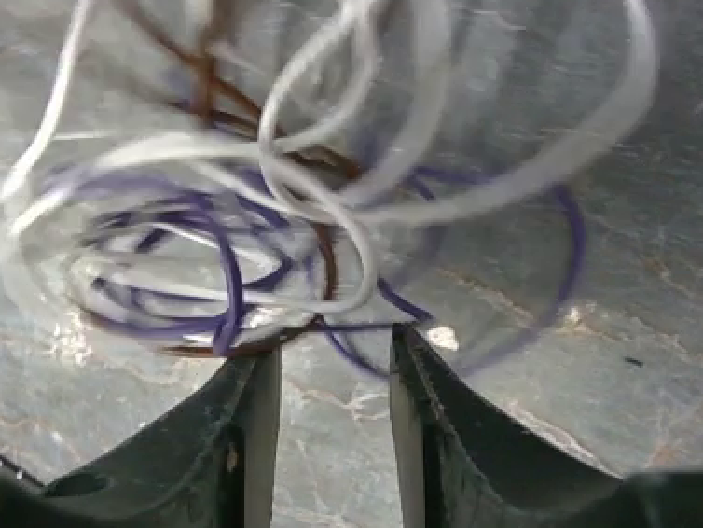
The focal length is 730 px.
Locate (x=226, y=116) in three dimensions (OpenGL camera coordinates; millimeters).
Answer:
(-28, 33, -161)

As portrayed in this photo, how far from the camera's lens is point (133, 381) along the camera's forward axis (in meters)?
0.22

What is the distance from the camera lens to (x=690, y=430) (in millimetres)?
153

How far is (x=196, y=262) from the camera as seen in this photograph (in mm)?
168

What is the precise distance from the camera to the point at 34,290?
0.22 m

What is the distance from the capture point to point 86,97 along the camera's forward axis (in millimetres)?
175

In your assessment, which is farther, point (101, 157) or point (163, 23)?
point (101, 157)

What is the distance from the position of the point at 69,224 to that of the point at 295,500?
10.2 cm

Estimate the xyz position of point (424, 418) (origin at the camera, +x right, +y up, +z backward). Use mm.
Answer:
(10, -21, -97)

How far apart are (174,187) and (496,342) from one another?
0.260 feet

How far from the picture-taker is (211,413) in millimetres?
99

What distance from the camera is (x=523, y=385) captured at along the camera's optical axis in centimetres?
16.4

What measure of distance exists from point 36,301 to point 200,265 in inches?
3.14

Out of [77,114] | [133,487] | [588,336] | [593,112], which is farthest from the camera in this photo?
[77,114]

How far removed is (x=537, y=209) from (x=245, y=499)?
0.08m

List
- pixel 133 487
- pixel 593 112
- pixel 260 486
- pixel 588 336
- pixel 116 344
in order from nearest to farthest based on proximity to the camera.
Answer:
pixel 133 487, pixel 260 486, pixel 593 112, pixel 588 336, pixel 116 344

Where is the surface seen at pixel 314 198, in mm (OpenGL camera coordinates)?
(-8, 13, -149)

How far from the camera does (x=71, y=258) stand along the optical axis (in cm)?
19.9

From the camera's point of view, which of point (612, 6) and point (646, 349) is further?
point (646, 349)

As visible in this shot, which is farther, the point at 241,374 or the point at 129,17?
the point at 129,17

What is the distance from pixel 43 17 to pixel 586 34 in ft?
0.40

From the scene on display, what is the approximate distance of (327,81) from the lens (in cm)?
14.8
